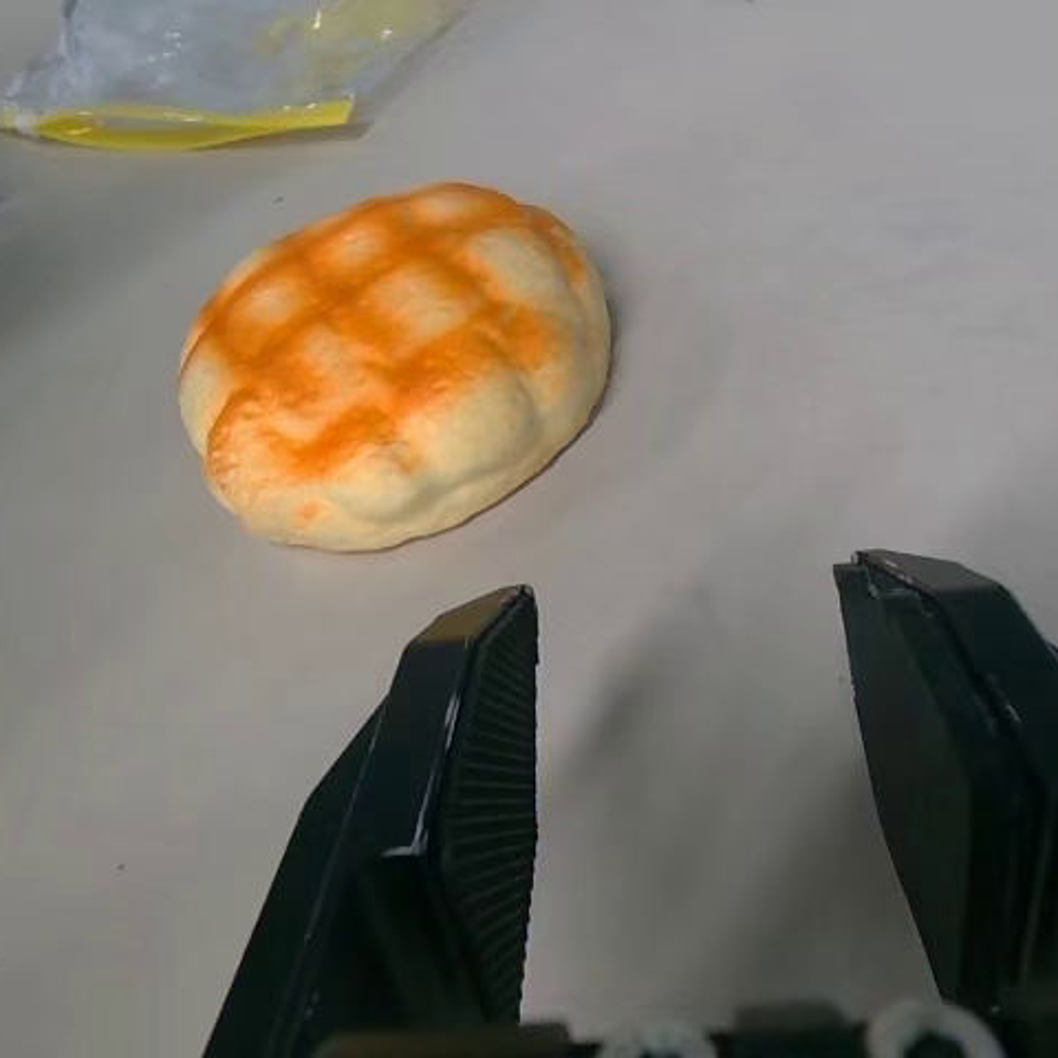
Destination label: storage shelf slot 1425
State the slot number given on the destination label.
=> The slot number is 1425.
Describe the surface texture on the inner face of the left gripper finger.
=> It has a ribbed texture made of many fine parallel ridges.
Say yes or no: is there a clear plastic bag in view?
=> Yes, part of a clear plastic bag is visible at the top left.
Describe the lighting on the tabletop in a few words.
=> Dim and uneven, with soft shadows.
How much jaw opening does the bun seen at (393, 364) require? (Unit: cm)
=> 8.9 centimetres
